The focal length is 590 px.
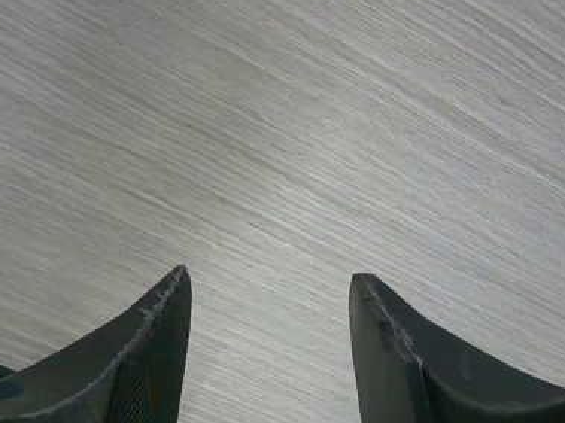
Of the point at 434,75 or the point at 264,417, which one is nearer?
the point at 434,75

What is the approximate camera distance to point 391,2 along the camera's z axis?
0.280 metres

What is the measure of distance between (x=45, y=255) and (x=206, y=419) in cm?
12.5

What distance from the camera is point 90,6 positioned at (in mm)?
270

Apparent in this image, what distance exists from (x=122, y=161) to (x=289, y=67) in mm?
94

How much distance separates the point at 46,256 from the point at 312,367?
0.152m

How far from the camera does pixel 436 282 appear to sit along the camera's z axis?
12.47 inches

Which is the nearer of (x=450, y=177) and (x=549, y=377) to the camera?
(x=450, y=177)

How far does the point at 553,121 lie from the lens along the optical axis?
301 mm

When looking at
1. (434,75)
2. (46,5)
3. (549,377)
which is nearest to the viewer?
(46,5)

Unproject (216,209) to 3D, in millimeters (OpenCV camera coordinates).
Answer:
(-33, -1, 297)

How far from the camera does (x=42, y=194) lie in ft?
0.946

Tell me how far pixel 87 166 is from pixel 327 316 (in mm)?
146

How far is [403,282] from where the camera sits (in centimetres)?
31.5

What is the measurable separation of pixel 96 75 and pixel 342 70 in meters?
0.118

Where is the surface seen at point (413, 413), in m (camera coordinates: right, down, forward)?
(0.018, 0.028, 0.082)

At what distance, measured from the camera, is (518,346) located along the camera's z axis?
330 mm

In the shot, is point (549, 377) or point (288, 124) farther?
point (549, 377)

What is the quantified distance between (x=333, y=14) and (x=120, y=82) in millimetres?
107

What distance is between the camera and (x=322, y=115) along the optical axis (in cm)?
29.1

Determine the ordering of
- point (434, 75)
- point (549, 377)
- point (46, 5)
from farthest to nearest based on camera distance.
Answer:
point (549, 377)
point (434, 75)
point (46, 5)

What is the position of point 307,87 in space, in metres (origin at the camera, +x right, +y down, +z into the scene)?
(0.012, -0.061, 0.287)

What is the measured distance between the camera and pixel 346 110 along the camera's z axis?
0.955 ft
